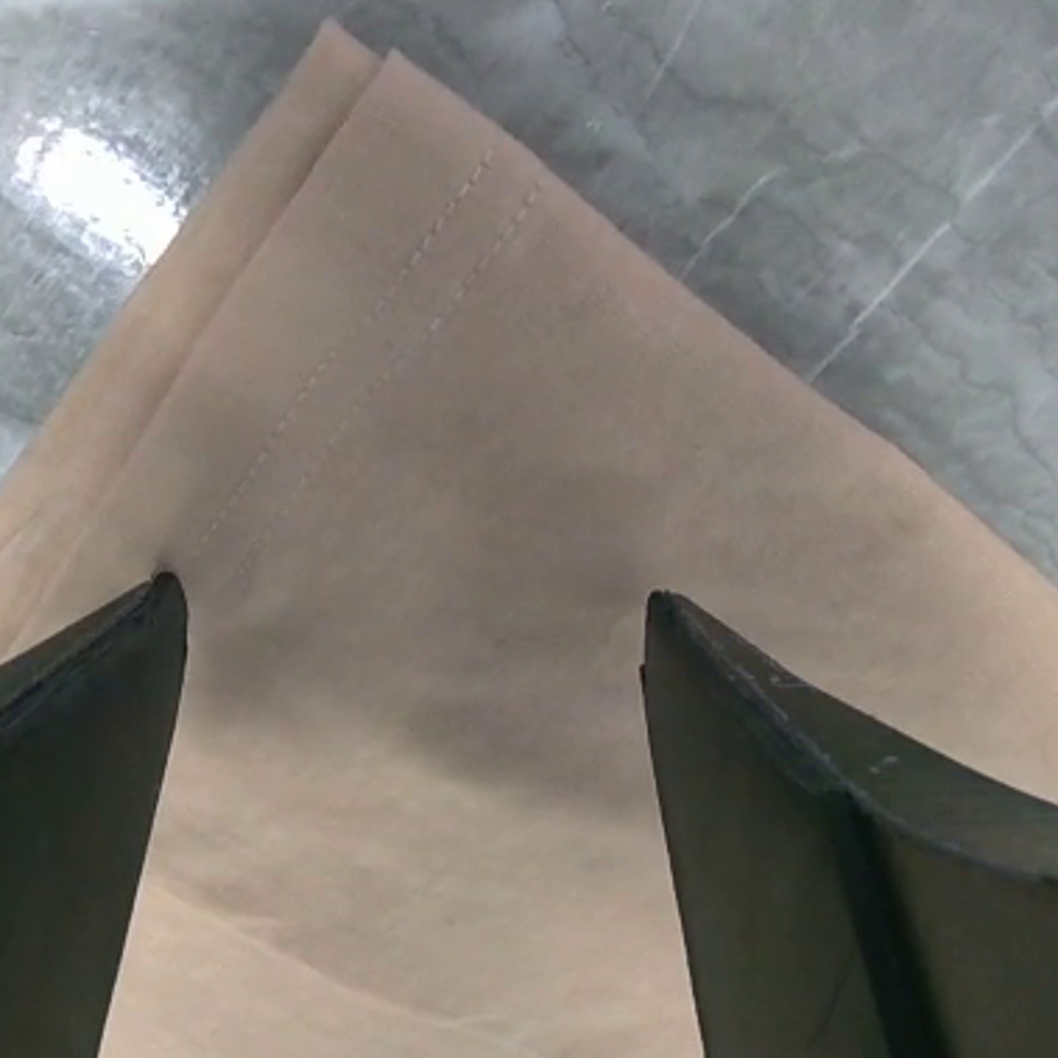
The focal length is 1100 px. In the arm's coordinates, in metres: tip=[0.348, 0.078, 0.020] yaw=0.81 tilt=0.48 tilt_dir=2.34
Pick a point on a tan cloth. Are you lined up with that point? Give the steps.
Tan cloth: at (417, 425)
Spot straight below the gripper: (412, 578)
Offset right in the image ~ 0.001 m
Offset up in the image ~ 0.023 m
Image right, in the arm's axes = (cos(yaw), sin(yaw)) = (cos(0.81), sin(0.81)) = (0.689, 0.724)
Image up, in the arm's axes = (-sin(yaw), cos(yaw)) = (-0.724, 0.689)
Move = offset right * image right + offset up * image up = 0.001 * (0.689, 0.724) + 0.023 * (-0.724, 0.689) = (-0.016, 0.017) m
Goal = tip + move = (0.348, 0.078) + (-0.016, 0.017) = (0.332, 0.095) m
Length of the move = sqrt((-0.016)**2 + 0.017**2) = 0.023 m
Lined up (within 0.02 m)? 0.023 >= 0.02, so no
